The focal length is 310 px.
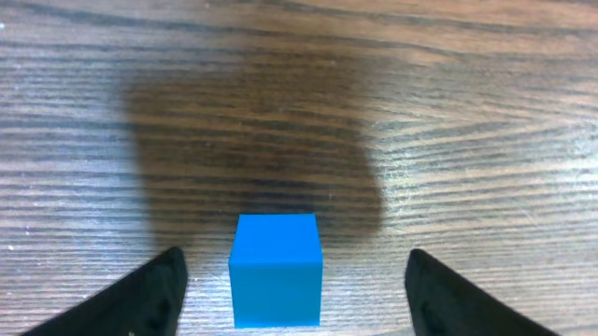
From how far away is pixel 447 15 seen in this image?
3.41 inches

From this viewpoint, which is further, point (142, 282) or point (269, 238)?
point (269, 238)

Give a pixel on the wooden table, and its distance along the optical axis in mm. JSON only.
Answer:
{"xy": [486, 111], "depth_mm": 98}

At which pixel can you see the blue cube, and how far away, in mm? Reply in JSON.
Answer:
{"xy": [277, 269], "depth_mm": 83}

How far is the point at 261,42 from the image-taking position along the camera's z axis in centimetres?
8.6

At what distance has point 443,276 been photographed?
0.260 feet

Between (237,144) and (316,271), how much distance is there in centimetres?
4.5

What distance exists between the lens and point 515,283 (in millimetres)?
126

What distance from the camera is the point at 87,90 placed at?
0.087 metres

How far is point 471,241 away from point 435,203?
0.024 meters

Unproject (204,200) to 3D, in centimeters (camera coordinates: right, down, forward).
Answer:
(-3.1, 1.0, 10.3)

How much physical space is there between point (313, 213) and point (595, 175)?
0.102m

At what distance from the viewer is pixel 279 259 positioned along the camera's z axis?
8.4 cm

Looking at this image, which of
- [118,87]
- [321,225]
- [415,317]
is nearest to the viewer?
[415,317]

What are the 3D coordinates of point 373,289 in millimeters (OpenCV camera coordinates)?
(22, 34, 88)

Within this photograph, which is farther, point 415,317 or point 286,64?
point 286,64

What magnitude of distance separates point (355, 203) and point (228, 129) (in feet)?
0.163

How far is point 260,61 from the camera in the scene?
8.8 cm

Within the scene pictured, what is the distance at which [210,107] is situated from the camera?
0.092 meters
